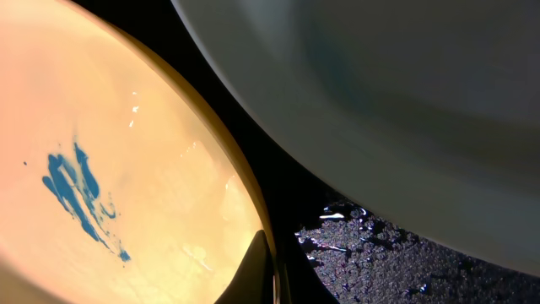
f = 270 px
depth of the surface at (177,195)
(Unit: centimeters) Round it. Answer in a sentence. The depth of the surface at (177,195) is 11 cm.
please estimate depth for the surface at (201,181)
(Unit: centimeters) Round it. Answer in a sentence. The surface at (201,181) lies at roughly 10 cm from the camera.
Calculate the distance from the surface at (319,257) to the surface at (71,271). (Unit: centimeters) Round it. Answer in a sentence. The vector from the surface at (319,257) to the surface at (71,271) has a length of 13 cm.
